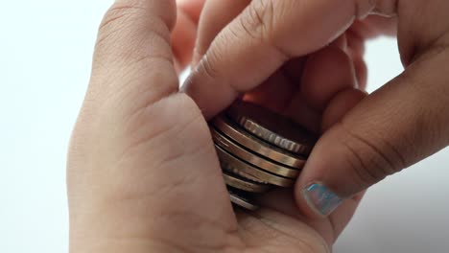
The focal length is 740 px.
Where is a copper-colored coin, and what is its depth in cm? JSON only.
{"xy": [256, 143], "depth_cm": 15.9}
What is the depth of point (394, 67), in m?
0.232
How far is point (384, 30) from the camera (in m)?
0.210
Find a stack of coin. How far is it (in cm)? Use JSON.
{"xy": [258, 150], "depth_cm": 15.9}
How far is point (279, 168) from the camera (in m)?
0.163
